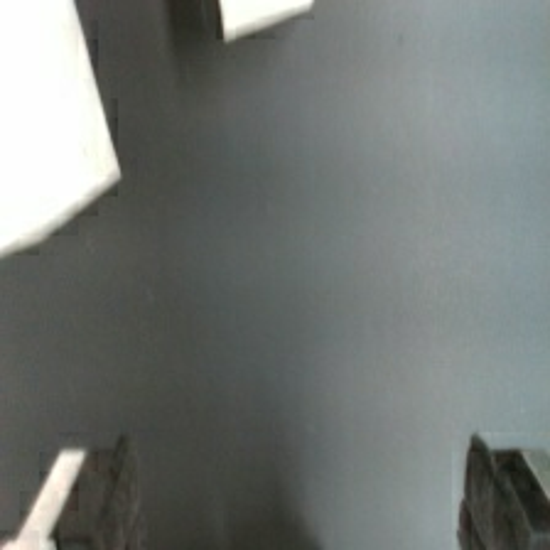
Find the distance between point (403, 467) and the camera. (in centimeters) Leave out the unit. 15.6
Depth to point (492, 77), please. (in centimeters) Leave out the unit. 14.7
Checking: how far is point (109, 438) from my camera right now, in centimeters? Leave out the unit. 14.1
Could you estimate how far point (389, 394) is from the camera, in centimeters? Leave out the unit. 15.3
